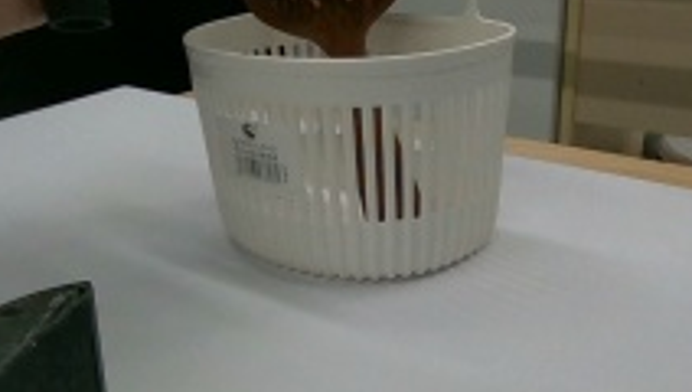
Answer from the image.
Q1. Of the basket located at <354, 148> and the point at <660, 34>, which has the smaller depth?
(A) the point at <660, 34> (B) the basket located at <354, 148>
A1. B

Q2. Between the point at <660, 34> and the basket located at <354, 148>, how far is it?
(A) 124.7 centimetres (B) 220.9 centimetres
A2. A

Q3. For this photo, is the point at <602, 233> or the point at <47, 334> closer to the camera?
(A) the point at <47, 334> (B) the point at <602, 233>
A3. A

